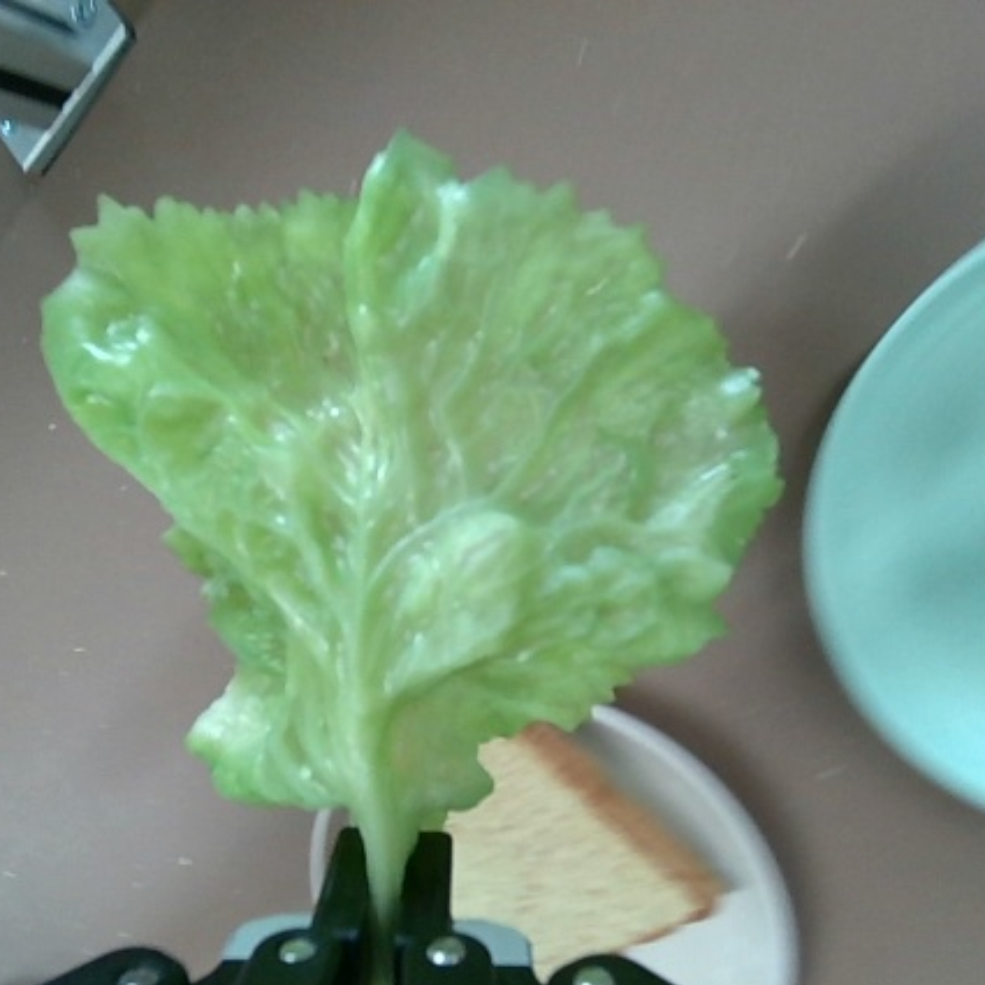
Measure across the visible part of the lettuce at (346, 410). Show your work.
Real size ≈ 10.1 cm
Edge pixels: (167, 198), (594, 705)
Size in the image = √((594 − 167)² + (705 − 198)²) = 663 px
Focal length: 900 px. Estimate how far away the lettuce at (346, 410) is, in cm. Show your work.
Depth = focal length × real size ÷ size in the image = 900 × 10.1 ÷ 663 = 13.7 cm
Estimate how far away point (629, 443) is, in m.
0.14
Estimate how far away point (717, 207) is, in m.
0.30
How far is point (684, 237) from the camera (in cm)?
31.1
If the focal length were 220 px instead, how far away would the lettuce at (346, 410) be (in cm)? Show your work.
Depth = focal length × real size ÷ size in the image = 220 × 10.1 ÷ 663 = 3.4 cm
